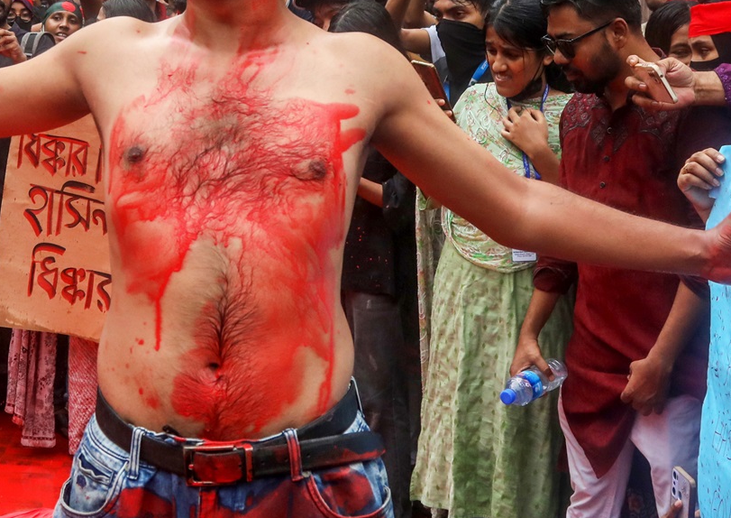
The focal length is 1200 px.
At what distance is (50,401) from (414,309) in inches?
84.0

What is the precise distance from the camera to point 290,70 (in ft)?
7.43

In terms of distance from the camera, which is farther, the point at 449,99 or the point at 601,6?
the point at 449,99

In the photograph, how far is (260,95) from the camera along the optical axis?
2.22 meters

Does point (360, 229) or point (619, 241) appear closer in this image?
point (619, 241)

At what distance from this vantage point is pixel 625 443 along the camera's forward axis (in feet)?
13.3

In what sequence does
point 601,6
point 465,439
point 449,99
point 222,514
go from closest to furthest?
point 222,514, point 601,6, point 465,439, point 449,99

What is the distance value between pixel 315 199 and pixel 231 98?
252mm

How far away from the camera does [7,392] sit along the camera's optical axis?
6.50 meters

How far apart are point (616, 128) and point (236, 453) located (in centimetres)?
221

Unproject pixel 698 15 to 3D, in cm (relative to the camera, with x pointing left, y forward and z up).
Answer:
(-97, 363, 72)

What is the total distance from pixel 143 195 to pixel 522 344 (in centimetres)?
233

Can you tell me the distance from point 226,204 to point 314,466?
1.59 feet

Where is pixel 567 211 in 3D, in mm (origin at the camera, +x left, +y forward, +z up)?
(-378, 2332, 92)

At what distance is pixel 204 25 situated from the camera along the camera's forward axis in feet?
7.51

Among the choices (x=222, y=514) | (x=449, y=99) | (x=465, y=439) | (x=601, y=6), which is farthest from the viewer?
(x=449, y=99)

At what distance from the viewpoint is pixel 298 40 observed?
2.32 m

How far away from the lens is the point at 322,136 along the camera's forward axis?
2198mm

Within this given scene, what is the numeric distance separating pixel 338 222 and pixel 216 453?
1.54 feet

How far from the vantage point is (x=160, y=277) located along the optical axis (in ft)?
7.09

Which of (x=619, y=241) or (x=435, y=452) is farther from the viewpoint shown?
(x=435, y=452)

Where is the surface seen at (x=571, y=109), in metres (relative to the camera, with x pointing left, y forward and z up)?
(-0.69, 4.15, 0.51)

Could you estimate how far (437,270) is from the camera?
16.2 ft
